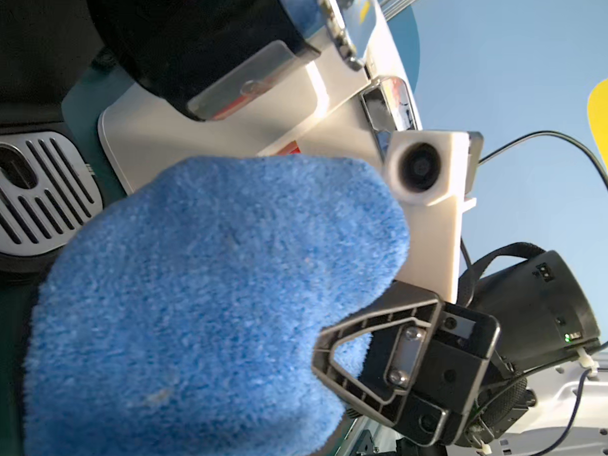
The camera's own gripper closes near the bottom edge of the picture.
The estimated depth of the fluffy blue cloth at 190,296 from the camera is 3 inches.
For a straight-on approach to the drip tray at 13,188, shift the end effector 6 inches to the left and 1 inch up.
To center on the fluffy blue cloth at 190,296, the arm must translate left.
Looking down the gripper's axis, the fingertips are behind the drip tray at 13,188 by 5 inches.
